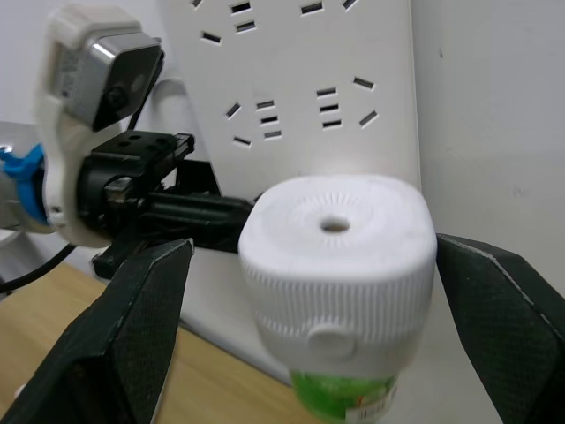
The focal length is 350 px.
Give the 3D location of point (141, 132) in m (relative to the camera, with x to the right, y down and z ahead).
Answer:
(-0.075, -0.041, 0.184)

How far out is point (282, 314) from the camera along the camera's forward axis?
0.308ft

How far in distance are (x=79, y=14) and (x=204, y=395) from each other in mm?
353

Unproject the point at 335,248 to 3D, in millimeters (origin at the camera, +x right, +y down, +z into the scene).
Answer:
(14, 10, 92)

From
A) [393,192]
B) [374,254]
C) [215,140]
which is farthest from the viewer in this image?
[215,140]

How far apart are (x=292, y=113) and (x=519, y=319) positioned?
0.095 m

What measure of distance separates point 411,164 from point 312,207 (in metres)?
0.047

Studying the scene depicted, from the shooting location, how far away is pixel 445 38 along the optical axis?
0.136 m

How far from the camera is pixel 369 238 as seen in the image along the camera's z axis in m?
0.094

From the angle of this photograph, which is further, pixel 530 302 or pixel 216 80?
pixel 216 80

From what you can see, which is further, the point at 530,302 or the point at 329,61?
the point at 329,61

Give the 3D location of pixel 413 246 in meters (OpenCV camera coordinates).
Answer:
(0.033, 0.009, 0.088)

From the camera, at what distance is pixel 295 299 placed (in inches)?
3.54

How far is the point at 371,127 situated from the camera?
12.6cm

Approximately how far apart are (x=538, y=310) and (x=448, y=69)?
0.371ft

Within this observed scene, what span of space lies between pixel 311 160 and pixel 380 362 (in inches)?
3.00

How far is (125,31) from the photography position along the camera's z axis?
0.447ft

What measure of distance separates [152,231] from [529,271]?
5.36 inches

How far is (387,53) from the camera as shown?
0.112m

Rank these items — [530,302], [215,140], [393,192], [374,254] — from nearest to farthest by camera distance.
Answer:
[530,302]
[374,254]
[393,192]
[215,140]

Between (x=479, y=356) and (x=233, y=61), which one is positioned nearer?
(x=479, y=356)

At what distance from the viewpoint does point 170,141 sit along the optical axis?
0.585 ft

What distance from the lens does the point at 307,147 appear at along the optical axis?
0.135m
